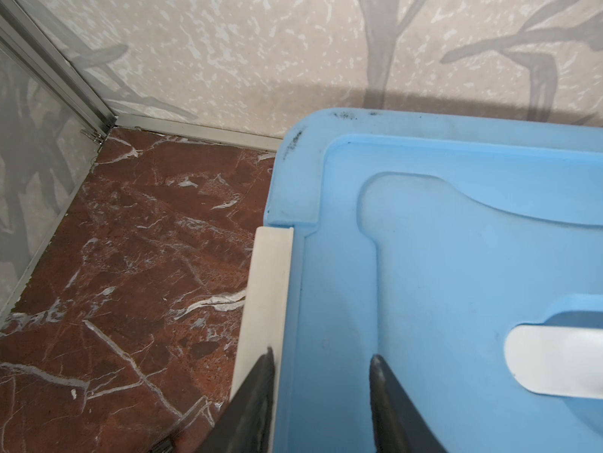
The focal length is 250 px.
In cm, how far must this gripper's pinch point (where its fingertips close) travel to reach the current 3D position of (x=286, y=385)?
1.4

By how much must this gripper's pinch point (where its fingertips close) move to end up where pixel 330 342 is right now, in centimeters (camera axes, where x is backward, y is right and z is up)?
(-0.9, 0.5, 0.6)

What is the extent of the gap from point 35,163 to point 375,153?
0.44 meters

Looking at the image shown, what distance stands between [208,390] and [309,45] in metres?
0.34

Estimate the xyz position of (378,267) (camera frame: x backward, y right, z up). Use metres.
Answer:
(-0.112, 0.035, -0.017)

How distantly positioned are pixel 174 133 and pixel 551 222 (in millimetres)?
424

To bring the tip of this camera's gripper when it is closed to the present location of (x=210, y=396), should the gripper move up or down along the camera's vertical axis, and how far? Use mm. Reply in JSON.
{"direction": "down", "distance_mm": 104}

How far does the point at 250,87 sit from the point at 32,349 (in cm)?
34.8

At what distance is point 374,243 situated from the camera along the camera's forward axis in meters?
0.12

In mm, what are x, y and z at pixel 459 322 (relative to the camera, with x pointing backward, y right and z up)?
(-104, 68, -38)

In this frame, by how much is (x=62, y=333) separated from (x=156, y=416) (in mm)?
130

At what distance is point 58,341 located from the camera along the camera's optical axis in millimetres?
281

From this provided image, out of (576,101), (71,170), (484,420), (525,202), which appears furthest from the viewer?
(71,170)

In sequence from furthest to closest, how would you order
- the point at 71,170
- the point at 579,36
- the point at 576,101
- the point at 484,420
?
the point at 71,170 > the point at 576,101 > the point at 579,36 > the point at 484,420

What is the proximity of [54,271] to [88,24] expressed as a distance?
0.835ft

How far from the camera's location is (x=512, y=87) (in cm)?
25.0

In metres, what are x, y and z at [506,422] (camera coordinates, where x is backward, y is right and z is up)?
(-0.091, 0.079, -0.071)

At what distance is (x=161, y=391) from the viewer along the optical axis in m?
0.26

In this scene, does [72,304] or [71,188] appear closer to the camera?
[72,304]

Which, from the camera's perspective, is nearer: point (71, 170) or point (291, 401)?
point (291, 401)

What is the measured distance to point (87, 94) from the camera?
368 mm

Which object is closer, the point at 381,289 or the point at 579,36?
the point at 381,289

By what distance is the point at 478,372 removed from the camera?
9.7 centimetres

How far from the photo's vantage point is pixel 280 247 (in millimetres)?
117

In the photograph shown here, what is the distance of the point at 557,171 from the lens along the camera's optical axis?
0.423 ft

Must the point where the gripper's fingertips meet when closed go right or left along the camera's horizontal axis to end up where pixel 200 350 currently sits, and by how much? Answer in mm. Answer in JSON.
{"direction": "left", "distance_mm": 109}

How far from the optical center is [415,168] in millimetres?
130
